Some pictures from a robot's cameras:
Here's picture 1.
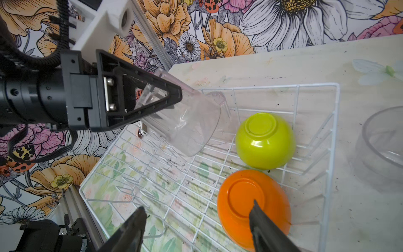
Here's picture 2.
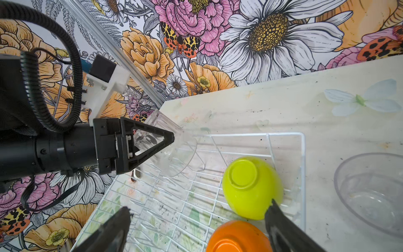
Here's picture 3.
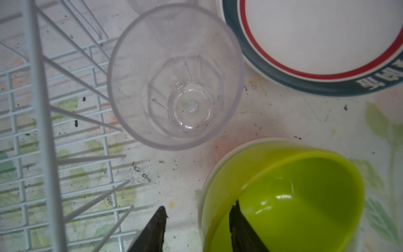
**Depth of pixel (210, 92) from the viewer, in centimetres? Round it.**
approx. 17 cm

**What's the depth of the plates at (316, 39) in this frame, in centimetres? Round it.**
approx. 13 cm

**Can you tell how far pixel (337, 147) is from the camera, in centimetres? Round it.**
approx. 15 cm

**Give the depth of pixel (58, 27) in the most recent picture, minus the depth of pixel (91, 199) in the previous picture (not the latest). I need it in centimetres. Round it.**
-44 cm

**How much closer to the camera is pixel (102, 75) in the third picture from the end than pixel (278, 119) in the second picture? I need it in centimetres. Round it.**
24 cm

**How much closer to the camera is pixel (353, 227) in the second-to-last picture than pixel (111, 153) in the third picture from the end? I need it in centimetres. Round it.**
39 cm

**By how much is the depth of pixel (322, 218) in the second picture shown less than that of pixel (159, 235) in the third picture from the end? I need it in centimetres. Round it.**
9 cm

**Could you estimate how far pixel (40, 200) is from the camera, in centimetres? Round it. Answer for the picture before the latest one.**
approx. 52 cm

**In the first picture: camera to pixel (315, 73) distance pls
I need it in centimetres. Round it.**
approx. 36 cm

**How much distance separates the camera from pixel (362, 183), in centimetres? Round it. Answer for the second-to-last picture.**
approx. 22 cm

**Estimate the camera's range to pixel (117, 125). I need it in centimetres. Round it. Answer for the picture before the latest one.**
approx. 19 cm

